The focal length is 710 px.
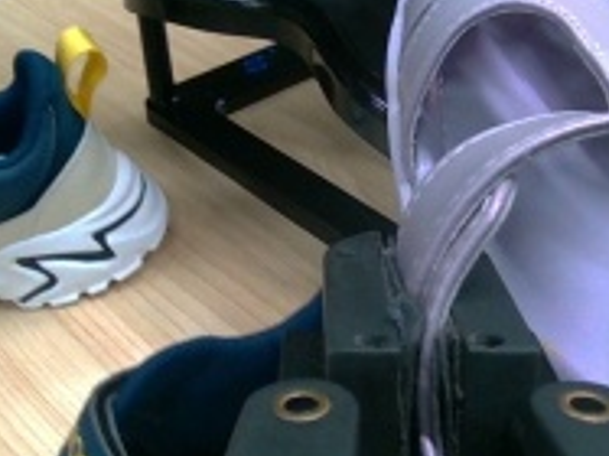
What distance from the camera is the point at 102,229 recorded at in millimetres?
331

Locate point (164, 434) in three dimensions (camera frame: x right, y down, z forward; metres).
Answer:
(-0.040, 0.059, 0.203)

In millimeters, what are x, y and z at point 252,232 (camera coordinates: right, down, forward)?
(-27, 3, 377)

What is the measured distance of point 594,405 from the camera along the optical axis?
71 millimetres

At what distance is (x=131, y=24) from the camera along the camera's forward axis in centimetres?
56.8

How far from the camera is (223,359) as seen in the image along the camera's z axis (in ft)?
0.688

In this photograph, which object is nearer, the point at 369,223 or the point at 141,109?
the point at 369,223

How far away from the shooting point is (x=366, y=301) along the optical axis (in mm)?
89

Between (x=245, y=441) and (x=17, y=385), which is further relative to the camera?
(x=17, y=385)

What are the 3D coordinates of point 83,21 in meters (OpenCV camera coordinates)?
(-0.175, -0.164, 0.575)

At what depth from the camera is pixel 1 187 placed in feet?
0.967

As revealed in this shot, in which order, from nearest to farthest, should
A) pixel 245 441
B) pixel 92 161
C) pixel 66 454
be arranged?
pixel 245 441
pixel 66 454
pixel 92 161

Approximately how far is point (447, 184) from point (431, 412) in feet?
0.116

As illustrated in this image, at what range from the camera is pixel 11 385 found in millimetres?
305

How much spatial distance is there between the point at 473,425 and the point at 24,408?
10.29 inches

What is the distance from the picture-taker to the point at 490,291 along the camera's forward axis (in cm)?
9.2

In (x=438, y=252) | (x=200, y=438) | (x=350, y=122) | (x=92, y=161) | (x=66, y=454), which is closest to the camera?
(x=438, y=252)

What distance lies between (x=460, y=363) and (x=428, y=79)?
0.060 metres

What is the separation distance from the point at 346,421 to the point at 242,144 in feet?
1.179

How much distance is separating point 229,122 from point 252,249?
10.3 cm

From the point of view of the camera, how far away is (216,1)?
1.123 feet

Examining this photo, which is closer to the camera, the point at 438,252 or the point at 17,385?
the point at 438,252
